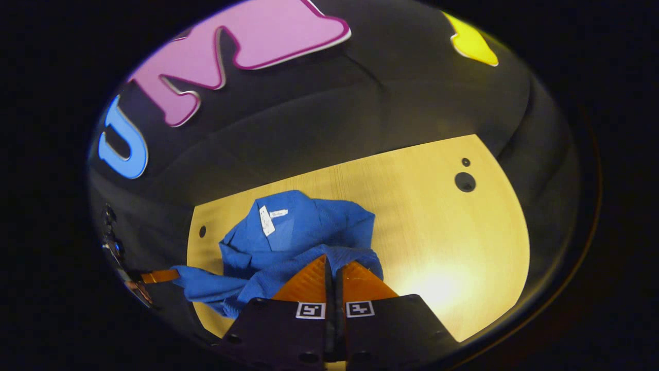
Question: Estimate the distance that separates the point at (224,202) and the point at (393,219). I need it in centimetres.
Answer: 59.0cm

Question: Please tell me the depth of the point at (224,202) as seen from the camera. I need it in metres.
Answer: 0.548m

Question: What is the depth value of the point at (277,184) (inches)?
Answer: 19.1in

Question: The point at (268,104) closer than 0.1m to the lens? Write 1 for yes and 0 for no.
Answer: 0

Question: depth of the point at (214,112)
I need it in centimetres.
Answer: 21.0cm

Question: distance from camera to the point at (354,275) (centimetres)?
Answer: 10.3cm

